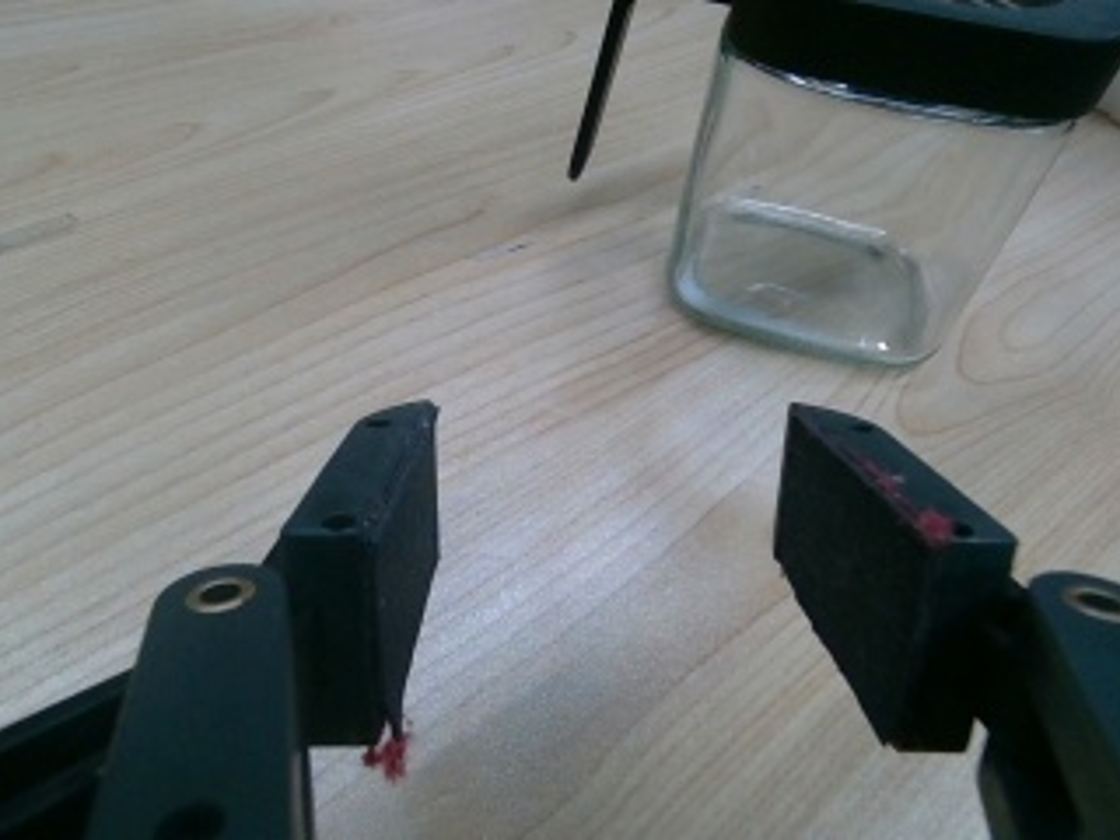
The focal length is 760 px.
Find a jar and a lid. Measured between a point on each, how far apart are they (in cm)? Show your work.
Jar: at (894, 110), depth ≈ 14.5 cm
Lid: at (1006, 57), depth ≈ 13.3 cm
Gap across the image ≈ 1.5 cm
Depth gap = 14.5 - 13.3 = 1.2 cm
Distance = sqrt(gap across the image^2 + depth gap^2) = sqrt(1.5^2 + 1.2^2) = 1.9 cm
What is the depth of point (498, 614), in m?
0.138
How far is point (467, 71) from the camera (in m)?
0.294
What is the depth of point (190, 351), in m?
0.178
